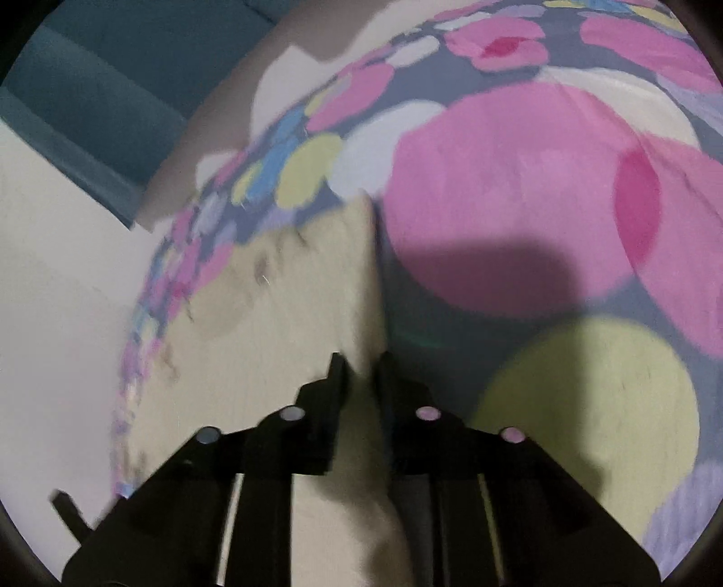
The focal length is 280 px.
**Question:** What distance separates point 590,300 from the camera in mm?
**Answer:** 75 millimeters

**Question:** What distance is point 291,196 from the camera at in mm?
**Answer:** 254 millimeters

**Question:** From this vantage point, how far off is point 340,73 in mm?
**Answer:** 380 millimeters

